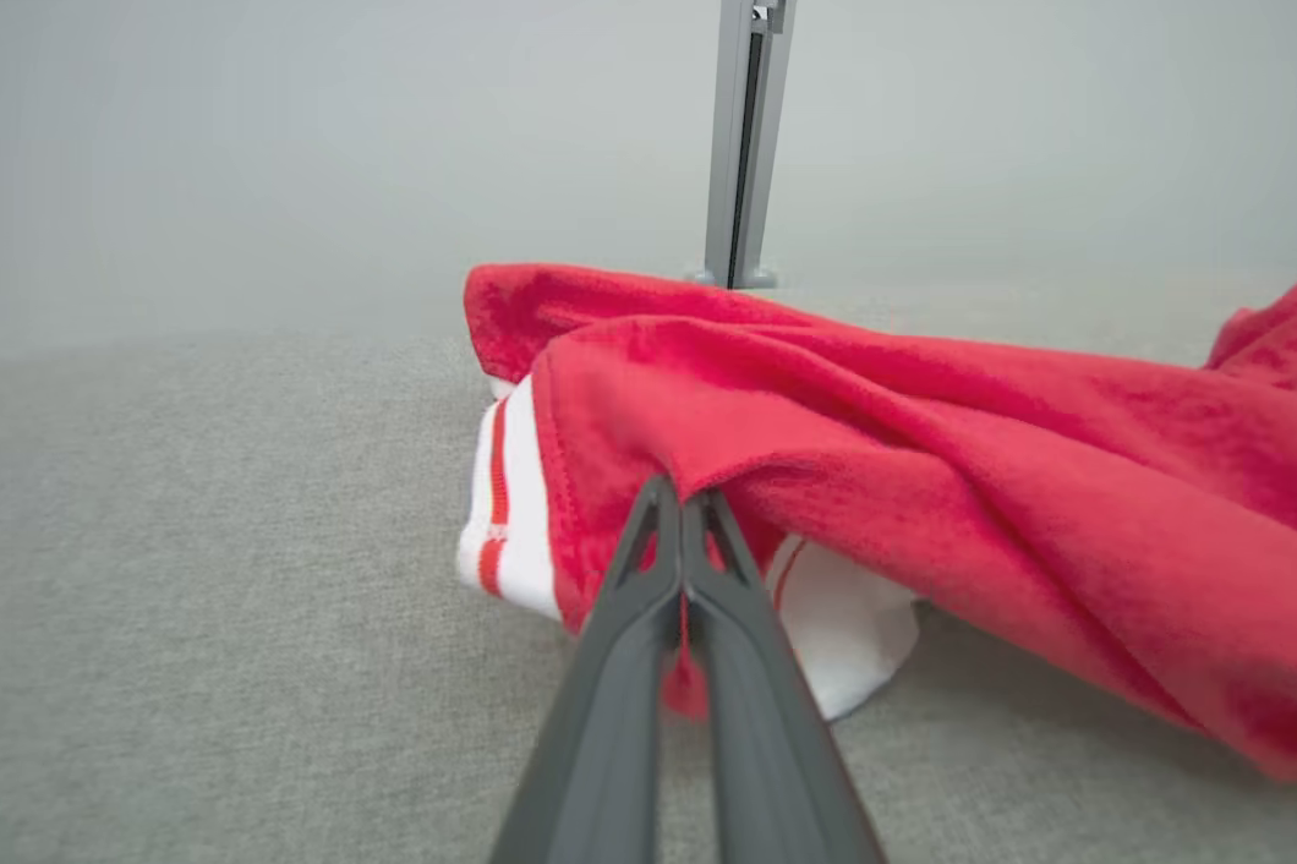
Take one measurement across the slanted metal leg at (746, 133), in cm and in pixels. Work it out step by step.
Physical size ≈ 6.4 cm
Edges: (713, 131), (776, 136)
Size in the image = √((776 − 713)² + (136 − 131)²) = 63 px
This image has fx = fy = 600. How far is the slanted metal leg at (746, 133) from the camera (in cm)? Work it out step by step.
Depth = focal length × physical size / size in the image = 600 × 6.4 / 63 = 61.0 cm
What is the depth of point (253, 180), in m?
0.537
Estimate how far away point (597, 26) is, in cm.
51.9
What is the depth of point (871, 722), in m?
0.149
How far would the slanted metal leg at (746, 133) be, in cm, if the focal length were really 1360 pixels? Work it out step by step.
Depth = focal length × physical size / size in the image = 1360 × 6.4 / 63 = 138.2 cm
